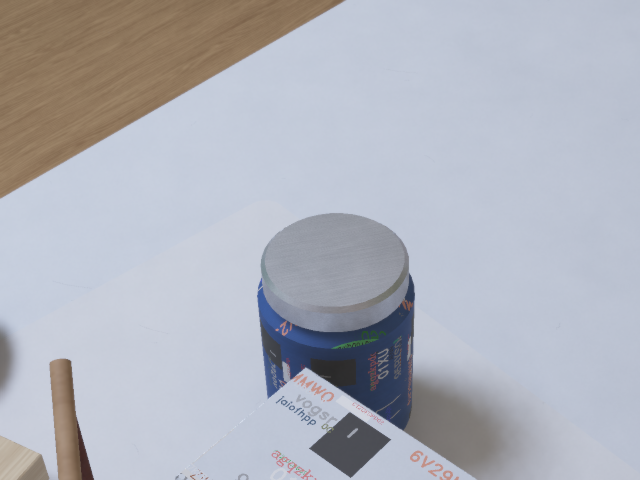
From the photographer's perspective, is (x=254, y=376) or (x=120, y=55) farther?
(x=120, y=55)

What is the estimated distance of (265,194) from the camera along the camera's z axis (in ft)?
2.228

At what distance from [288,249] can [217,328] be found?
0.404 ft

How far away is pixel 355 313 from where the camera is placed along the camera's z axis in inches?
18.08

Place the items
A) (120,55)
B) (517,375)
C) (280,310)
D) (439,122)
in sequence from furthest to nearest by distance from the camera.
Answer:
(120,55) → (439,122) → (517,375) → (280,310)

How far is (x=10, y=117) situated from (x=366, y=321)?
1494mm

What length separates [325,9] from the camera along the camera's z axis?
2.071 m

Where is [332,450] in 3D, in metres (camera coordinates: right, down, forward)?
(0.005, 0.083, 0.435)

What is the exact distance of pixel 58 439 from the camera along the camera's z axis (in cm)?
28.4

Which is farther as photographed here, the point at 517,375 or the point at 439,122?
the point at 439,122

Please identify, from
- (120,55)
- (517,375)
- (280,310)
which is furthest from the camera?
(120,55)

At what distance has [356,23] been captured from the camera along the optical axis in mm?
829

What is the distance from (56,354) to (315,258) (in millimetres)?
179

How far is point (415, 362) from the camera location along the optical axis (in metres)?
0.570

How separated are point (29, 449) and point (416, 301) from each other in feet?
0.713

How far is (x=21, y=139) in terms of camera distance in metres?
1.791

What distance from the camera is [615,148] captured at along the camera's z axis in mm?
701

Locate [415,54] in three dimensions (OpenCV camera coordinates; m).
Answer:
(0.068, -0.133, 0.793)

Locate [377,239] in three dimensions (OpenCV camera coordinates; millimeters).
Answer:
(25, 0, 489)

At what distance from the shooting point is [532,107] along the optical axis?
2.422 feet

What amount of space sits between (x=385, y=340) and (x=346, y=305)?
28mm

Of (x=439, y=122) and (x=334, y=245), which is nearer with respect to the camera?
(x=334, y=245)
